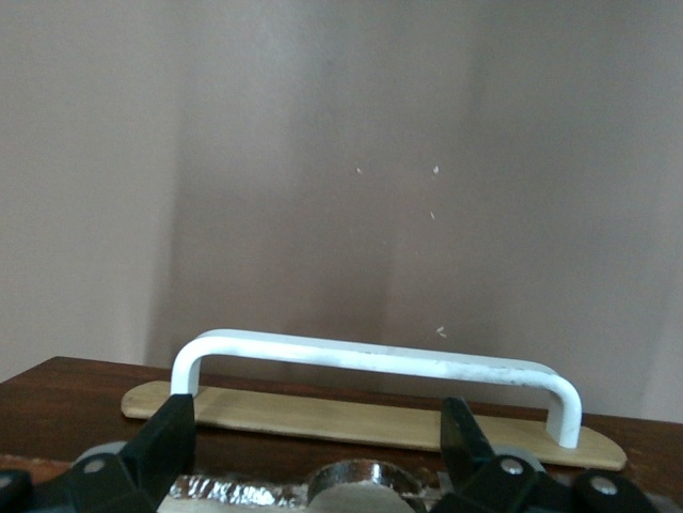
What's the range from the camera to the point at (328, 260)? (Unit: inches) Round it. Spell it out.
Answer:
twelve inches
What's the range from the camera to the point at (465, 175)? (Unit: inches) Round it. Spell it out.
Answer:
twelve inches
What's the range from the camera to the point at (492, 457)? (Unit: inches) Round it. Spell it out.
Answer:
four inches
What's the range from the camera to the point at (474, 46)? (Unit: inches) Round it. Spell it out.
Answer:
eleven inches
